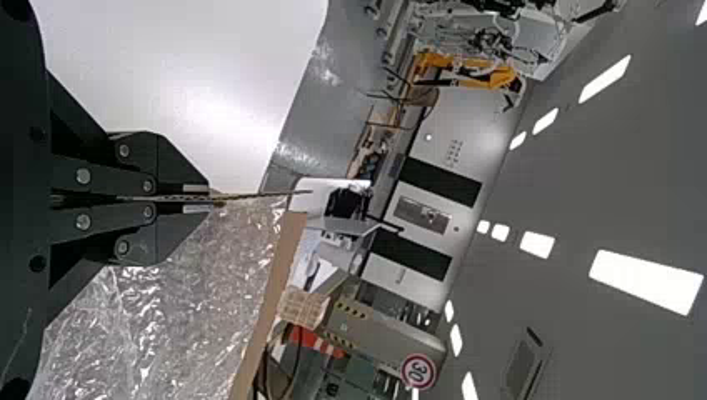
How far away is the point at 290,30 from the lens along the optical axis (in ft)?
1.720

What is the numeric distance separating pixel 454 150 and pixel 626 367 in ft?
27.077

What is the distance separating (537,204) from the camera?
5765 mm

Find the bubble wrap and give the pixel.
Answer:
(175, 307)

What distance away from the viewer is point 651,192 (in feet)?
9.670

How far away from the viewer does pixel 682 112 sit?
295.2cm

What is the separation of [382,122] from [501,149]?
594.3 cm

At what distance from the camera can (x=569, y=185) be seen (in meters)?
4.779

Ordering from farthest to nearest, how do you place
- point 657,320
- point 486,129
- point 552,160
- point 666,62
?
point 486,129
point 552,160
point 666,62
point 657,320

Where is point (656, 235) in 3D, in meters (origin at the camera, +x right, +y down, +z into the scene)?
(2.265, 0.279, 2.678)

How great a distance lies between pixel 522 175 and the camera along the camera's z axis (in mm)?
7444

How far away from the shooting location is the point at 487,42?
3.578 meters

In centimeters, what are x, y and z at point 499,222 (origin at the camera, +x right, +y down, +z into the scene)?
(318.5, 52.3, 788.9)

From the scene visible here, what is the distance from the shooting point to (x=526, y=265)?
17.066 ft

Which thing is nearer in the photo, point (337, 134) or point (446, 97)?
point (337, 134)

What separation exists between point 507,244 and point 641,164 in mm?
3498

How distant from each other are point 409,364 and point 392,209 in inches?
251.30

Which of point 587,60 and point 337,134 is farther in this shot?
point 587,60
